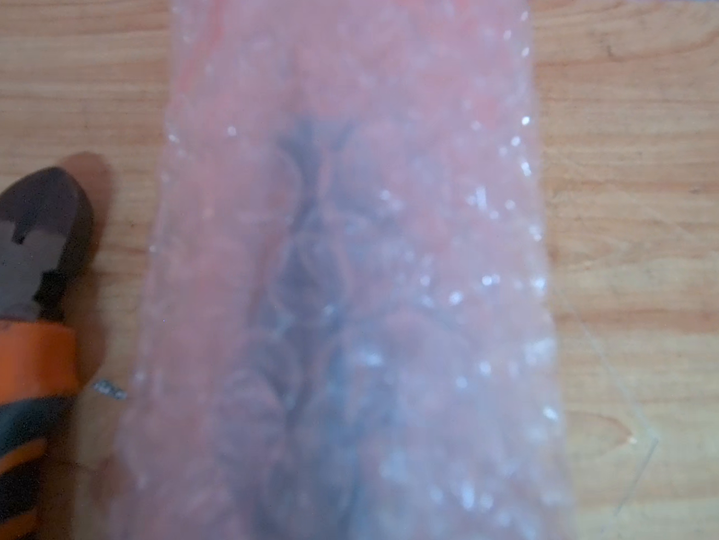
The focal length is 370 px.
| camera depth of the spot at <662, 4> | 16.0 cm |
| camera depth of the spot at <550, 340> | 11.9 cm |
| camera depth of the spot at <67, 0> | 13.1 cm |
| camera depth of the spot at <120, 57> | 12.7 cm |
